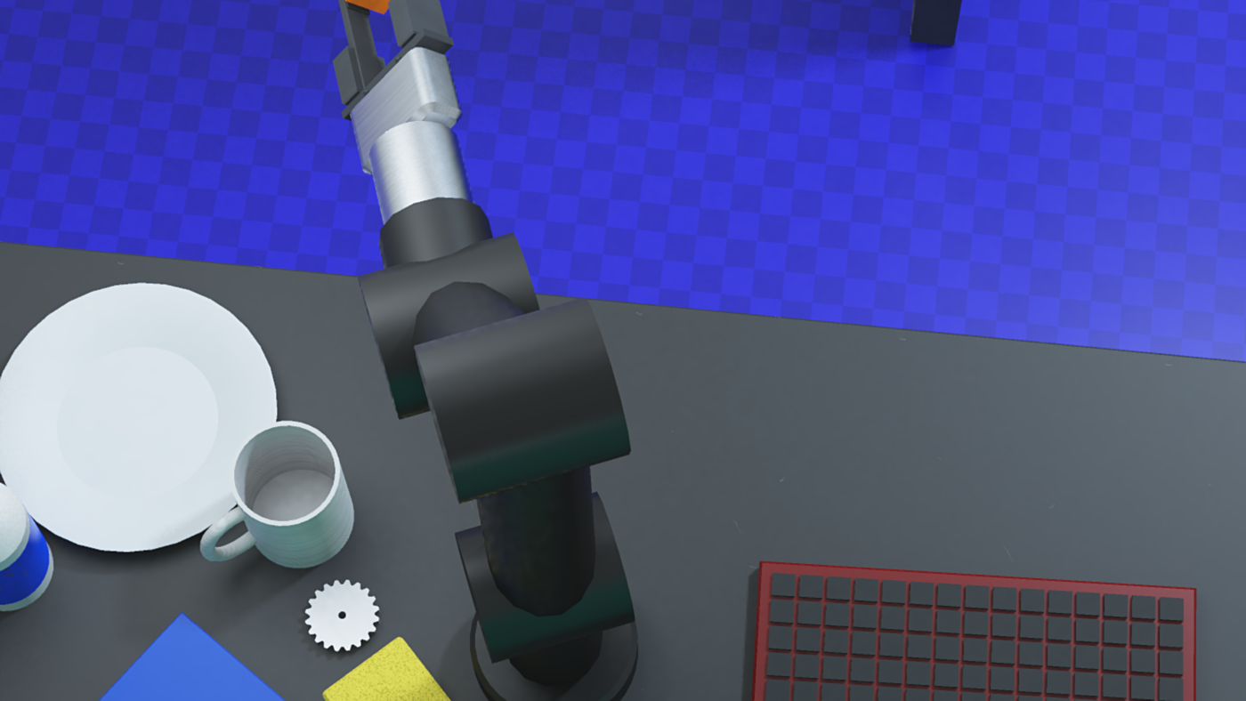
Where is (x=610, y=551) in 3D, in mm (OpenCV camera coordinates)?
(-8, 126, 1936)

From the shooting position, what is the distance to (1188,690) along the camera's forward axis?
210.4 centimetres

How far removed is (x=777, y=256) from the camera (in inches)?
119.70

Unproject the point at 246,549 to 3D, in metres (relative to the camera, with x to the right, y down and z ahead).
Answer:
(-0.260, 0.138, 2.145)

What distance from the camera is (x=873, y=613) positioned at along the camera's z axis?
2.125 meters

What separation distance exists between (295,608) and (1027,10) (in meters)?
1.282

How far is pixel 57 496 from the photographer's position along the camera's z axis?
2.173 m

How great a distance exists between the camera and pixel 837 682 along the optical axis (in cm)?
211.1

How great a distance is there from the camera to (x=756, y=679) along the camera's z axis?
6.933 feet

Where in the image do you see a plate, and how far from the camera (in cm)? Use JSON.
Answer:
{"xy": [131, 415], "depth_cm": 220.3}

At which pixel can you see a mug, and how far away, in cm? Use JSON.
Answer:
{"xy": [286, 498], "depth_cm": 217.8}

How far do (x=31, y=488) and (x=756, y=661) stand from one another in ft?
1.711

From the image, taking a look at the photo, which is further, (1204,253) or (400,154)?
(1204,253)

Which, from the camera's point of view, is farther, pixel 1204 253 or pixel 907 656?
pixel 1204 253

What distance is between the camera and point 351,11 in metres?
1.964

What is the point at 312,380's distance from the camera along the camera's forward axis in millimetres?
2214

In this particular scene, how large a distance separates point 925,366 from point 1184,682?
29.0cm

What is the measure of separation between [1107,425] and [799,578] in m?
0.249

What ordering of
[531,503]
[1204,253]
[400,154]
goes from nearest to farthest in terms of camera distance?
1. [531,503]
2. [400,154]
3. [1204,253]
